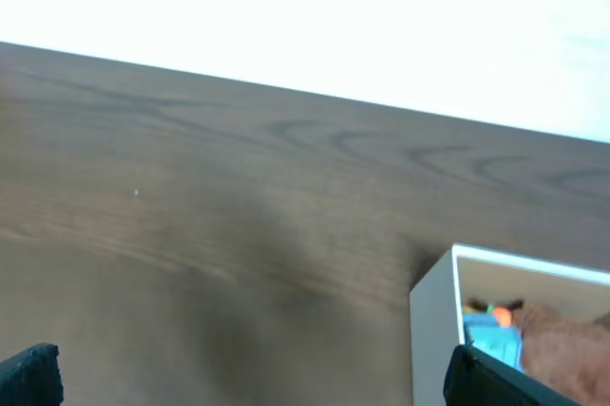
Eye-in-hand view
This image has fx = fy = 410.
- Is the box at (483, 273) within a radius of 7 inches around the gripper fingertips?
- No.
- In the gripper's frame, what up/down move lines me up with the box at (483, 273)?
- Down 5.3 inches.
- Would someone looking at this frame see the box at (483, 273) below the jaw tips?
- No.
